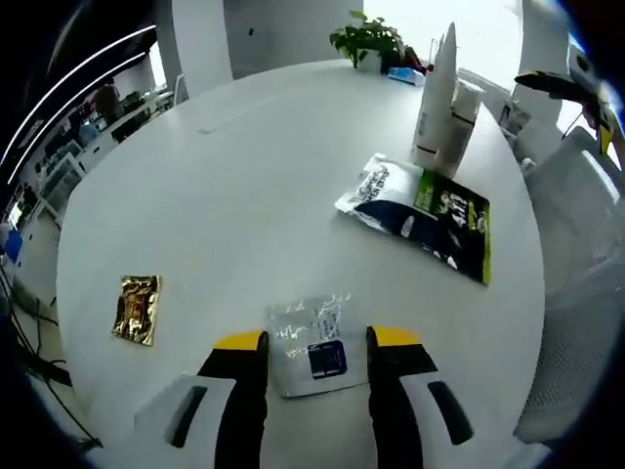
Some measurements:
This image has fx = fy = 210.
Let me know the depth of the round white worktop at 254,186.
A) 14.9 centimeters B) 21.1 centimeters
B)
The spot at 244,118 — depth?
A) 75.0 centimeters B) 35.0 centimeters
B)
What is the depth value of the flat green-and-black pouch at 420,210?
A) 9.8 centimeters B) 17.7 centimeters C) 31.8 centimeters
B)
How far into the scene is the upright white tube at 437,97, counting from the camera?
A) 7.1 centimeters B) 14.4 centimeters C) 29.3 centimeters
B)
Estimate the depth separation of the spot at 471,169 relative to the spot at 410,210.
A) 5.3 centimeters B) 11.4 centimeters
A)
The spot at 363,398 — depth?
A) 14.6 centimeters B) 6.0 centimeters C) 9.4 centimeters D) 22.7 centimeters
C)
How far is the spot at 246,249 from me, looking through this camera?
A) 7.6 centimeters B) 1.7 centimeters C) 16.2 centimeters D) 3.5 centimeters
C)
